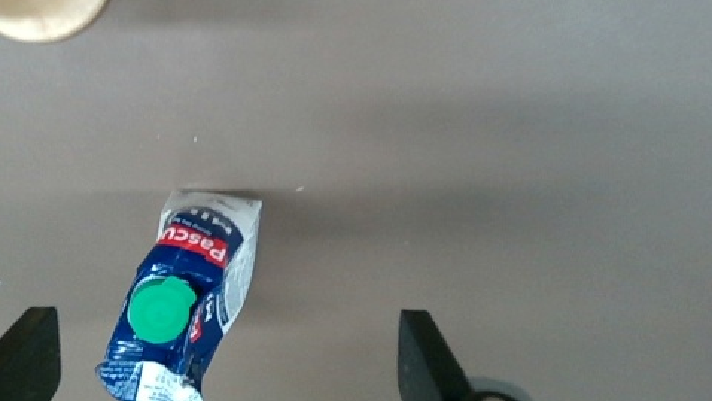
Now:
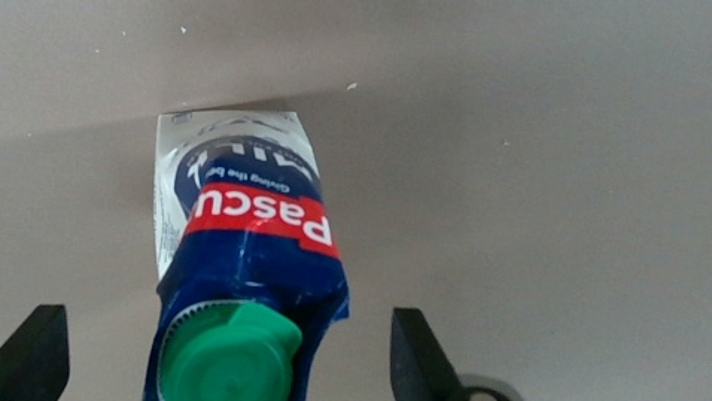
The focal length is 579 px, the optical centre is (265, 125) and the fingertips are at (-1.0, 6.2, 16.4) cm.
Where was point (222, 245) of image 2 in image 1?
[168, 252]
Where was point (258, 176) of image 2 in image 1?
[197, 225]
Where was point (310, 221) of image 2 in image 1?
[215, 249]
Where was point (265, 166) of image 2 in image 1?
[204, 221]
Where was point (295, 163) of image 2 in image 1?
[225, 224]
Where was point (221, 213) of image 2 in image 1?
[172, 238]
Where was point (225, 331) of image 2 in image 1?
[159, 288]
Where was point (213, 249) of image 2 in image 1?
[164, 254]
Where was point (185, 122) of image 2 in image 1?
[185, 197]
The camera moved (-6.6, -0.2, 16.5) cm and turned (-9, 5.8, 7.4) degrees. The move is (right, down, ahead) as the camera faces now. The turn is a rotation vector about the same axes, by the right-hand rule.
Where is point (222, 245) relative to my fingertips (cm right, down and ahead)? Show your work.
Match in image 1: (168, 252)
Lens distortion: small
Without the rotation = (168, 252) rotated by (9, -5.8, -7.4) degrees = (121, 176)
Disparity in x = 121 − 222 = -101 px
Pixels from centre = 121 − 265 = -144 px
Depth = (focal length × move right − pixels from centre × move ahead) / disparity = (579 × (-6.6) − (-144) × 16.5) / (-101) = (-3821.4 − (-2376)) / (-101) = -1445.4 / (-101) = 14.3 cm
Right of the camera = (x − centre x) × depth / focal length = (222 − 265) × 14.3 / 579 = -1.1 cm
Down from the camera = (y − centre y) × depth / focal length = (245 − 125) × 14.3 / 579 = 3.0 cm
Offset = (right, down, depth) − fingertips = (-1.1, 3.0, 14.3) − (-1.0, 6.2, 16.4) = (-0.1, -3.2, -2.1) cm
Between the fingers? no
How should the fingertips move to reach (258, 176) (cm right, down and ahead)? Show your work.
Match in image 1: (197, 225)
Lens distortion: small
Without the rotation = (197, 225) rotated by (9, -5.8, -7.4) degrees = (146, 146)
Disparity in x = 146 − 258 = -112 px
Pixels from centre = 146 − 265 = -119 px
Depth = (focal length × move right − pixels from centre × move ahead) / disparity = (579 × (-6.6) − (-119) × 16.5) / (-112) = (-3821.4 − (-1963.5)) / (-112) = -1857.9 / (-112) = 16.6 cm
Right of the camera = (x − centre x) × depth / focal length = (258 − 265) × 16.6 / 579 = -0.2 cm
Down from the camera = (y − centre y) × depth / focal length = (176 − 125) × 16.6 / 579 = 1.5 cm
Offset = (right, down, depth) − fingertips = (-0.2, 1.5, 16.6) − (-1.0, 6.2, 16.4) = (0.8, -4.7, 0.2) cm
Between the fingers? no
